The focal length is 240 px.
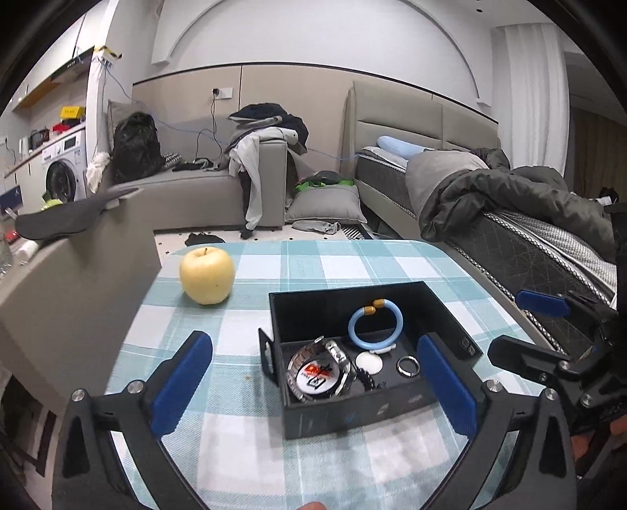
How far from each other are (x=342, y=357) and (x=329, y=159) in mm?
1908

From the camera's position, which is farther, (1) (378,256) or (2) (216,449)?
(1) (378,256)

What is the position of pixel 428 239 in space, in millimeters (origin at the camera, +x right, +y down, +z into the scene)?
(410, -102, 790)

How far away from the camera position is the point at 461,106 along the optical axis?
1.671 metres

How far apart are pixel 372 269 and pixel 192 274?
0.291 meters

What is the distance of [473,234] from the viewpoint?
685 mm

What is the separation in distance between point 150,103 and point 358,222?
1932mm

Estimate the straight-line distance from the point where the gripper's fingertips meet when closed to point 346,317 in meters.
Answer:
0.132

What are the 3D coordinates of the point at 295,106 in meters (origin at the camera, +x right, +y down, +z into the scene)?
(-0.142, -1.269, 1.588)

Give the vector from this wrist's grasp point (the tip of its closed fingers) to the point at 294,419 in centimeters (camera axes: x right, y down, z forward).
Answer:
(-1.2, 6.6, 0.8)

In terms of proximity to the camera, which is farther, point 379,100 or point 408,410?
point 379,100

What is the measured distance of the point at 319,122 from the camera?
167.9cm

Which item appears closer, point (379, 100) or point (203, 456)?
point (203, 456)

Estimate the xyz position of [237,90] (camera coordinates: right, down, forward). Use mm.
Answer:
(-594, -1385, 1444)

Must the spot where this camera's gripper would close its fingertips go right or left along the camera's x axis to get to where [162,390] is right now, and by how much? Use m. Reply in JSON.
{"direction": "left", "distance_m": 0.050}

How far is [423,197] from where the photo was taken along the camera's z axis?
31.77 inches

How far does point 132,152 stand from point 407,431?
166.1cm

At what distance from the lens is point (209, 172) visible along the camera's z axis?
118.5cm

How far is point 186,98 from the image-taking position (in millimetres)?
1359

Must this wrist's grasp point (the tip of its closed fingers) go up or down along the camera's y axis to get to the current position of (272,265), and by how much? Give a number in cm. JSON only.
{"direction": "up", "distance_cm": 3.9}

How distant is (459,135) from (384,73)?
0.914 meters

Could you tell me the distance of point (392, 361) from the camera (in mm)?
244

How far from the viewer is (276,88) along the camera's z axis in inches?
58.53

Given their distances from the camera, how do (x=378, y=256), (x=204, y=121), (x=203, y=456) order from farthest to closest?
1. (x=204, y=121)
2. (x=378, y=256)
3. (x=203, y=456)

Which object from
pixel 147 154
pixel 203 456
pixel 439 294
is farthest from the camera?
pixel 147 154

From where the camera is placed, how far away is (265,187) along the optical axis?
48.18 inches

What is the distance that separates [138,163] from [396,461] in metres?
1.651
